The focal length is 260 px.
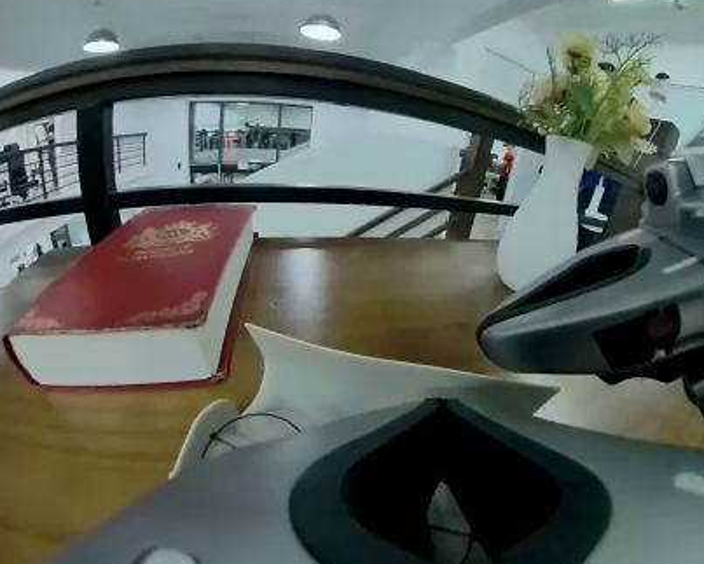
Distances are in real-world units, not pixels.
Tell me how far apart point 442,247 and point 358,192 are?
0.618 ft

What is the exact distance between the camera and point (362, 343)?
0.21 m

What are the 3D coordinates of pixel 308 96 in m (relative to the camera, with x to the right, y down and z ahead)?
(-0.084, -0.285, 0.377)

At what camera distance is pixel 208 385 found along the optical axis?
0.17 m

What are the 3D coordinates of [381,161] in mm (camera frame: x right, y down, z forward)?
(191, -918, 1912)

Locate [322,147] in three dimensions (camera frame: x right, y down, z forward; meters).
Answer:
(-0.252, -0.963, 1.848)

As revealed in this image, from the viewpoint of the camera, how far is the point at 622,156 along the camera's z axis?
0.593 feet

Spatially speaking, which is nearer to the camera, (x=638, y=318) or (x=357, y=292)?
(x=638, y=318)

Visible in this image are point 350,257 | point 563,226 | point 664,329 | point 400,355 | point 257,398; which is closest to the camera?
point 664,329

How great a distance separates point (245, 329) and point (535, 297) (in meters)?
0.21

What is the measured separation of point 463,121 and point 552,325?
1.595ft

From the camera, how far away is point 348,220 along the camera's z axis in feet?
6.19

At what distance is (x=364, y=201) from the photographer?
48.9cm

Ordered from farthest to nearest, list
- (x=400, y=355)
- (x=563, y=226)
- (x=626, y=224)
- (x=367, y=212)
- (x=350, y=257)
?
1. (x=367, y=212)
2. (x=626, y=224)
3. (x=350, y=257)
4. (x=563, y=226)
5. (x=400, y=355)

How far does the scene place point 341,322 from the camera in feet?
0.77

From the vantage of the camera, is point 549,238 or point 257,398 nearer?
point 257,398

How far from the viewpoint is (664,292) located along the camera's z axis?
0.149 feet

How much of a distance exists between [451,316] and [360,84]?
38.0 centimetres

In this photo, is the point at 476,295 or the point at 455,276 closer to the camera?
the point at 476,295

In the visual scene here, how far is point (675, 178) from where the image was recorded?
53 mm

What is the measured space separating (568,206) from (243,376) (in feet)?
1.18

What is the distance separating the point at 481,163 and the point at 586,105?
75.72 inches

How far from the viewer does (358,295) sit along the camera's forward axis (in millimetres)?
272
